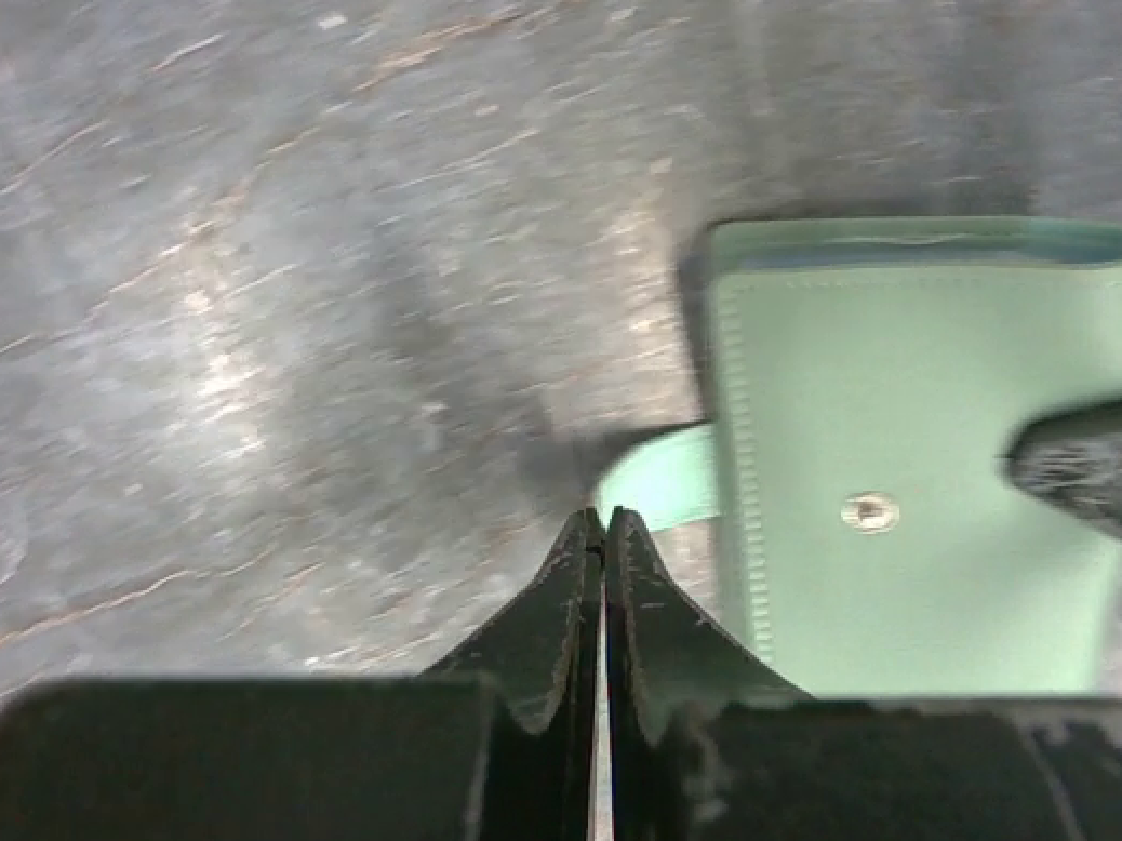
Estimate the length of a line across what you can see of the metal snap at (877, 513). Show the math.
Real size ≈ 1.1 cm
Opposite edges: (842, 513), (898, 513)
Apparent size = 898 − 842 = 56 px
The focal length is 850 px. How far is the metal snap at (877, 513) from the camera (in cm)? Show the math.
Distance from the camera = focal length × real size ÷ apparent size = 850 × 1.1 ÷ 56 = 16.7 cm
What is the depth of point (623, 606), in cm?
10.0
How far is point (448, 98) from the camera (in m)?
0.15
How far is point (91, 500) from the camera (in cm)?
15.7
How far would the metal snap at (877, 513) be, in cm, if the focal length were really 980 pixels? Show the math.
Distance from the camera = focal length × real size ÷ apparent size = 980 × 1.1 ÷ 56 = 19.2 cm
